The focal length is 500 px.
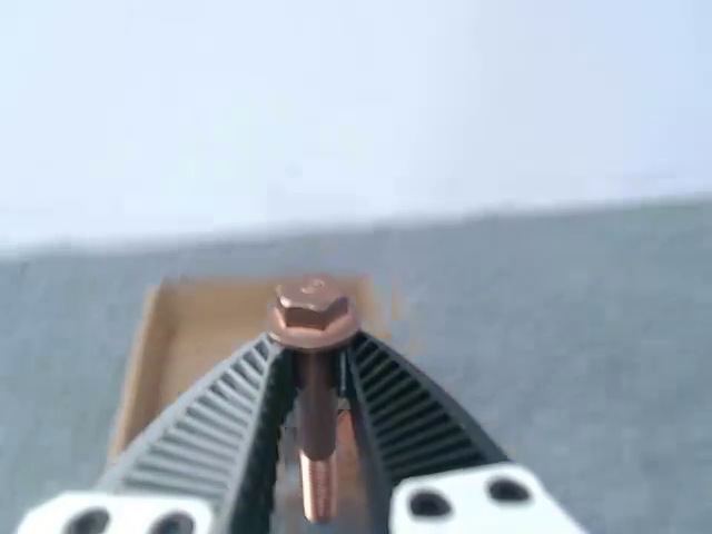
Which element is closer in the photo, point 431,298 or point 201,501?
point 201,501

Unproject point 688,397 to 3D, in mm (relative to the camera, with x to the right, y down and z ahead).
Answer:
(210, 79, 317)

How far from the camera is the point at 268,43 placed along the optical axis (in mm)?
353

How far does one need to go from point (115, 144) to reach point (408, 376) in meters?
0.349

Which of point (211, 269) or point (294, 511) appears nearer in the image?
point (294, 511)

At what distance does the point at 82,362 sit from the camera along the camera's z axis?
1.042ft

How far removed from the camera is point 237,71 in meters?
0.360

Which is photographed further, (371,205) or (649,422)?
(371,205)

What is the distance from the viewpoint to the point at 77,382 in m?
0.306

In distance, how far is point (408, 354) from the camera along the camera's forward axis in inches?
13.07

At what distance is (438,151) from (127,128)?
0.823ft

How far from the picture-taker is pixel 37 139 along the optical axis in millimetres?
357

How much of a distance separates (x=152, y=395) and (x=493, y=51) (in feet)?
1.151

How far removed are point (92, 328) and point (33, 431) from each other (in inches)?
3.05

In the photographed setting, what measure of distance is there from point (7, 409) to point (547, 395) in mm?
322

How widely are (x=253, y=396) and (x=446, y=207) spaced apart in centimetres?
40.0

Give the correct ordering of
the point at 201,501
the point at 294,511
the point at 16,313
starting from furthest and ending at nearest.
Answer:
1. the point at 16,313
2. the point at 294,511
3. the point at 201,501

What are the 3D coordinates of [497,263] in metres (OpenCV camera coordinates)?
(0.117, -0.008, 0.411)

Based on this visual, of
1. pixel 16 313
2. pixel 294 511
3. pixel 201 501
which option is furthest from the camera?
pixel 16 313

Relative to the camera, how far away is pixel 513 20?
38.5 cm

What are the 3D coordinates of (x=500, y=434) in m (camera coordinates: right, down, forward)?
(0.083, 0.093, 0.290)

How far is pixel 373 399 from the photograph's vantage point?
0.322ft

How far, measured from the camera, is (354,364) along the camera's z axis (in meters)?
0.110
